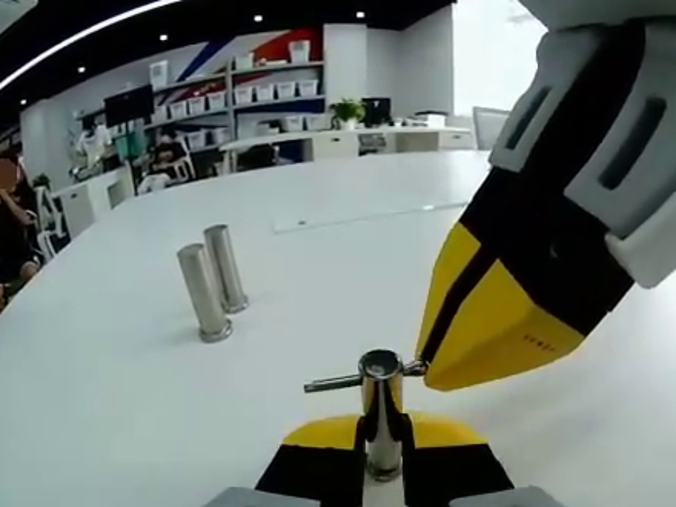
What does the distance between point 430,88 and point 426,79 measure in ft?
0.72

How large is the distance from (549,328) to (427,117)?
4.07 m

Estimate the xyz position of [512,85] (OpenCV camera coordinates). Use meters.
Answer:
(1.804, -1.853, 2.784)

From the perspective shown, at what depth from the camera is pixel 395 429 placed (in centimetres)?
9.9

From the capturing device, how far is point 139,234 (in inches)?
18.54

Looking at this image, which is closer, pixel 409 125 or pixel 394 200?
pixel 394 200

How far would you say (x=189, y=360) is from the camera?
0.19 metres

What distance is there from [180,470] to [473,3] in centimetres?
469.5

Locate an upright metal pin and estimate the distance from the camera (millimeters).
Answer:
(381, 404), 92 millimeters

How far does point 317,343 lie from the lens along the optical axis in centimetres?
20.0

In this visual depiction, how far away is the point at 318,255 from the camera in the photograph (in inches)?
12.72

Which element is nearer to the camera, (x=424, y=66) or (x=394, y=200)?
(x=394, y=200)

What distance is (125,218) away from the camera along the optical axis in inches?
23.21

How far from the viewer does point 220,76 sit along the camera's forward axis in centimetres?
457.8

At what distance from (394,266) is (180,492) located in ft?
0.79

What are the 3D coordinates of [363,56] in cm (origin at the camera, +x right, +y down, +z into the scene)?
(35.2, -350.7, 499.0)

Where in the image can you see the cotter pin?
(334, 383)

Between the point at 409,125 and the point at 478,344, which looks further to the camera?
the point at 409,125

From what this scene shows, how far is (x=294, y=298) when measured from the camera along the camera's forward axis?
252 millimetres
